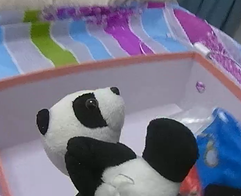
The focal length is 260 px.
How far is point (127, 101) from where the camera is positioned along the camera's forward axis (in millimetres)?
419

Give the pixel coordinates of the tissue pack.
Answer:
(225, 149)

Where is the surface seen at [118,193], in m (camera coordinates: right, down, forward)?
(-0.001, 0.045, 0.116)

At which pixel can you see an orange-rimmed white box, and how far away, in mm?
(87, 66), 338 mm

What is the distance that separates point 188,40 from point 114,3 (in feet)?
0.774

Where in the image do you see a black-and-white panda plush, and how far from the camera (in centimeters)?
(115, 164), 12.6 centimeters

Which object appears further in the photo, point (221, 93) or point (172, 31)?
point (172, 31)

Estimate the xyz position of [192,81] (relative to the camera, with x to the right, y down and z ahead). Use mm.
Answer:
(125, -32, 447)

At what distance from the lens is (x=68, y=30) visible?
1.984 ft

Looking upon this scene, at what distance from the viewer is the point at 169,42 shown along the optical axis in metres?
0.681

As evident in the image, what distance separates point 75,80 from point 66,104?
19.2cm

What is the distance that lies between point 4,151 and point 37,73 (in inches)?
4.95

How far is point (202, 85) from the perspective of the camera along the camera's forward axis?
42.9cm

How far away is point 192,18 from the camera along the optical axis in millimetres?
757

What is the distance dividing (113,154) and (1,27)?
506 millimetres

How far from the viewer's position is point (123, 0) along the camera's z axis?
2.486 feet

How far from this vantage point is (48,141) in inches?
5.72

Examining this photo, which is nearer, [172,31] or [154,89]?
[154,89]

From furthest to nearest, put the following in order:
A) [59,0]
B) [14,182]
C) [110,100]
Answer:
[59,0], [14,182], [110,100]

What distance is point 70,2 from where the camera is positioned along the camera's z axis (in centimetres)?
65.4
